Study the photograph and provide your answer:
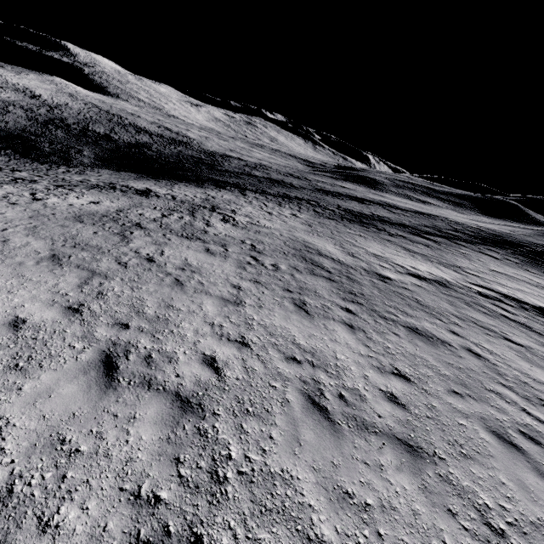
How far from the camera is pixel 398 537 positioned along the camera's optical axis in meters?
3.61

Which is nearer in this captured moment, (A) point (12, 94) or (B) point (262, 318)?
(B) point (262, 318)

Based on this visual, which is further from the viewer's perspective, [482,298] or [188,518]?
[482,298]

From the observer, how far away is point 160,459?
387cm

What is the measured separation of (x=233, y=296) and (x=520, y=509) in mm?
7696

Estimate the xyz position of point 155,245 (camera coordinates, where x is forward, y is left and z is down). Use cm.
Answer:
(1233, 526, -121)

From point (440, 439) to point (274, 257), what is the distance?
10.2m

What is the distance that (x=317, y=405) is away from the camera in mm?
5406

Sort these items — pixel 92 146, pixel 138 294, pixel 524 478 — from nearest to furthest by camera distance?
pixel 524 478
pixel 138 294
pixel 92 146

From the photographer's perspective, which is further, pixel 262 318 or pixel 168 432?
pixel 262 318

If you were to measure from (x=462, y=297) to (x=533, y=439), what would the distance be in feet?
34.7

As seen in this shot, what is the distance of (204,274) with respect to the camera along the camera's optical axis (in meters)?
10.2

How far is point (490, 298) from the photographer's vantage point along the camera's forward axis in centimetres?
1596

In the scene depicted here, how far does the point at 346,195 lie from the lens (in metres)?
53.7

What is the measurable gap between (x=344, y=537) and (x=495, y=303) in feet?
54.5

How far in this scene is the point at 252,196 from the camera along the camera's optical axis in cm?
3694

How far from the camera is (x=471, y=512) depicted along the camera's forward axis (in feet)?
13.6

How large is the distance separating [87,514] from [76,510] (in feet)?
0.50

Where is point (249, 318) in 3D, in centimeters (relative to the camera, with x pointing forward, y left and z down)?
(798, 66, 136)

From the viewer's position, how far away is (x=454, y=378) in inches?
290

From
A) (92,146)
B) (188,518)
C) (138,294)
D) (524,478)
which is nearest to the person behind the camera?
(188,518)

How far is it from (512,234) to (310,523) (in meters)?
50.5

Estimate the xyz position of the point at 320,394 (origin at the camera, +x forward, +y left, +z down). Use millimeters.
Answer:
(5703, -1007, 2575)
